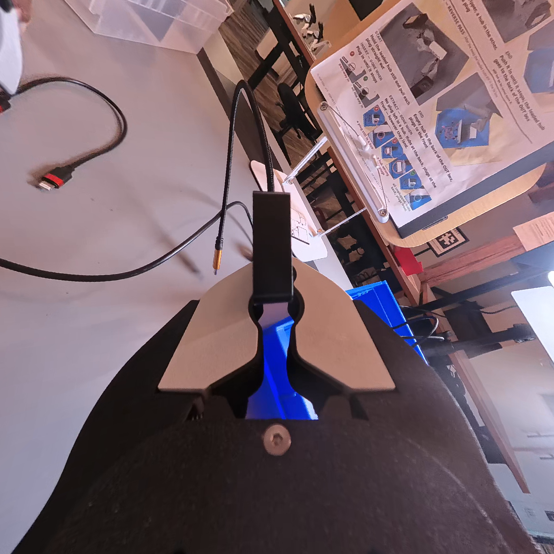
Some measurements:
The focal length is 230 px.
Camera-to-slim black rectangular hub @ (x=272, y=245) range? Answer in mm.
82mm

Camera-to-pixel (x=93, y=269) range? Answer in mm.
176mm

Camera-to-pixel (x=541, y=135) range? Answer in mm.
320mm

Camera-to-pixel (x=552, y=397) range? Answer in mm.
3467mm

